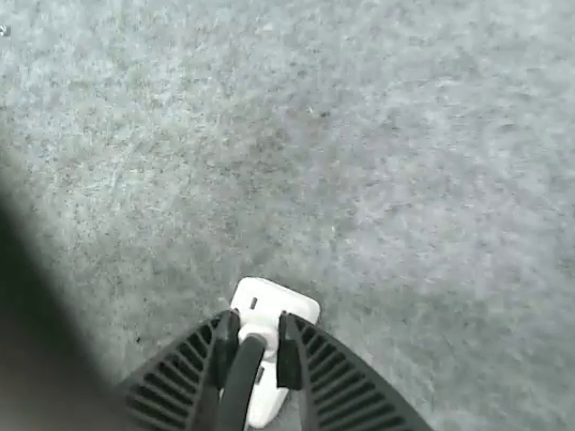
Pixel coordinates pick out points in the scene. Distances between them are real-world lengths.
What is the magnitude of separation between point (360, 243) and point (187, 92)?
11.3cm

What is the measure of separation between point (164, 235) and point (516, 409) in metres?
0.16

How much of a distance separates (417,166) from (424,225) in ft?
0.09

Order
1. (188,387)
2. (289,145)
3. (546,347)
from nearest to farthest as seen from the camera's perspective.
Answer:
1. (188,387)
2. (546,347)
3. (289,145)

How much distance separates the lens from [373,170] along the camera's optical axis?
21.5 cm

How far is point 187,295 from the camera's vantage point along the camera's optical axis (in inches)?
8.55

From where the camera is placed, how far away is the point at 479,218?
0.20 m

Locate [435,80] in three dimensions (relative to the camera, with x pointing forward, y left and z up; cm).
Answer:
(21.9, -6.5, 6.0)

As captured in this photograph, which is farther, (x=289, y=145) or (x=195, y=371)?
(x=289, y=145)

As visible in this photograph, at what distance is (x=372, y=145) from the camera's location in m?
0.22

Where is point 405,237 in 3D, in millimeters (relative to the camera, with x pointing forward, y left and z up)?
(206, -50, -10)

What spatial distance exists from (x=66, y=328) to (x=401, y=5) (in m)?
0.22

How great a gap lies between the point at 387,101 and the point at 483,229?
0.229ft

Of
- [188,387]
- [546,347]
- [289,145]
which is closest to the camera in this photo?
[188,387]

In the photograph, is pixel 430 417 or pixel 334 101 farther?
pixel 334 101

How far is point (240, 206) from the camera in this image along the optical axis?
0.22 m

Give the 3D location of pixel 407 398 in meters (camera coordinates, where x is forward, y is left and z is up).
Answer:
(0.194, -0.048, -0.073)

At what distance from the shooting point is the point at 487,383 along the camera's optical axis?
0.19m

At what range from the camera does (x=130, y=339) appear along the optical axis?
217mm

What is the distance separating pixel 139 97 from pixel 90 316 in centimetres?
10.9

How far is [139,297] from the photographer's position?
221 mm

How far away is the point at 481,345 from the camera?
7.61 inches

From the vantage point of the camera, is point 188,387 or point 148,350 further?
point 148,350
